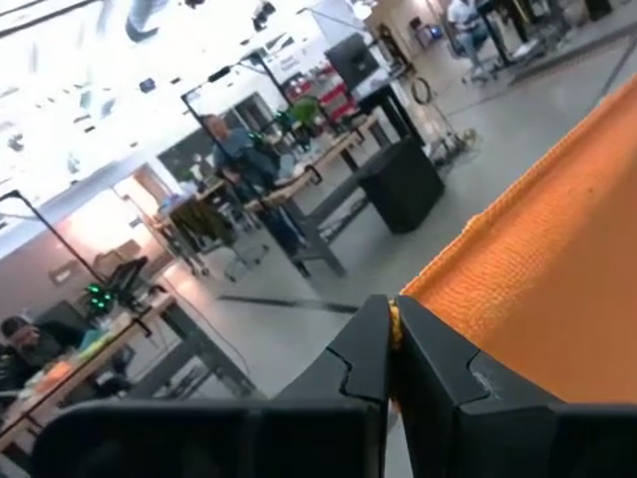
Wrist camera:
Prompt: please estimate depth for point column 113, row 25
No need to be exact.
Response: about 400 cm

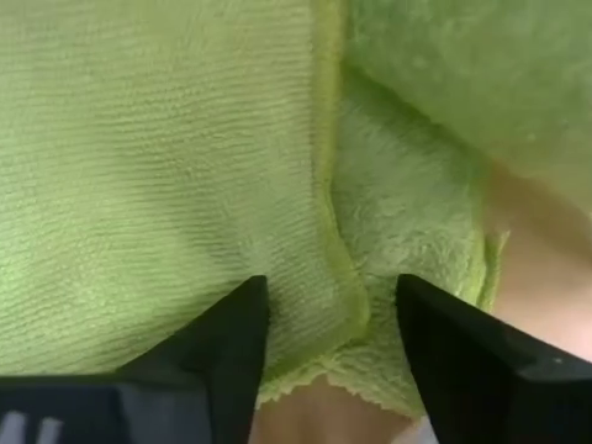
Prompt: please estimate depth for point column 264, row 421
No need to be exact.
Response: about 10 cm

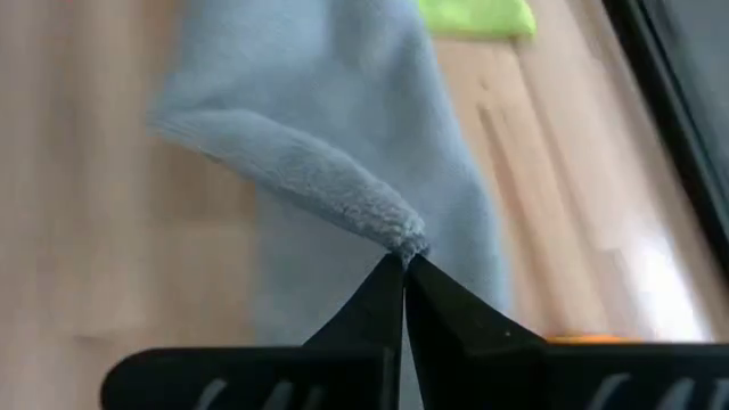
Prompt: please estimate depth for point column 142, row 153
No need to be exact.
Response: about 23 cm

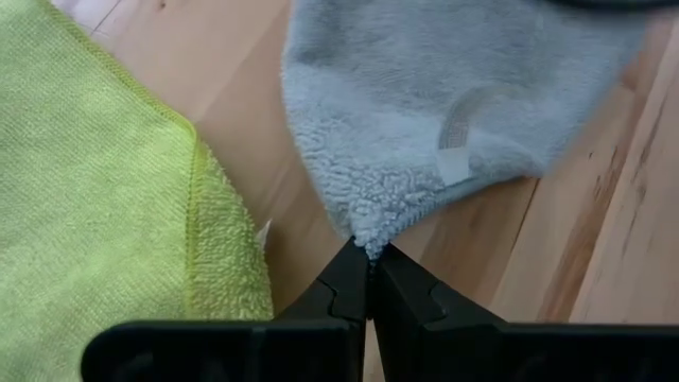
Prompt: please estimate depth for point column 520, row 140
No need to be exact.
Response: about 18 cm

